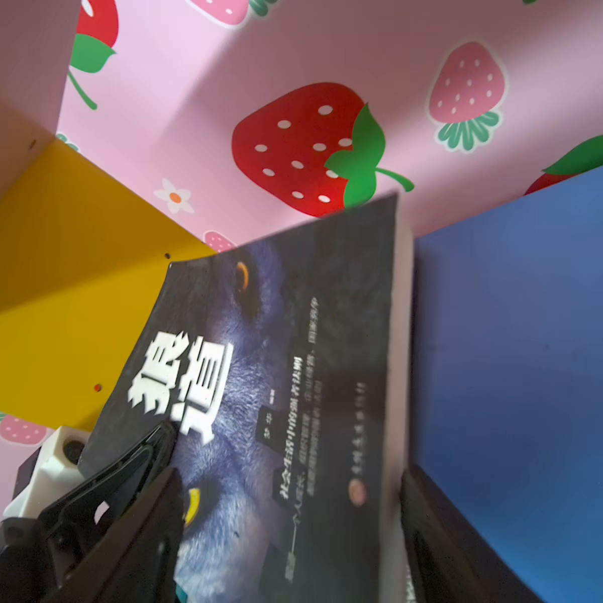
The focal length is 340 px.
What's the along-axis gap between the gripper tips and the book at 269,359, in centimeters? 6.5 cm
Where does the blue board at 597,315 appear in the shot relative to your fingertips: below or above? above
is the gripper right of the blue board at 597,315 no
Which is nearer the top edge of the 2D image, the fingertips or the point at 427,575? the fingertips
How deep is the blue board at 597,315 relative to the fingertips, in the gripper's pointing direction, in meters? 0.064 m
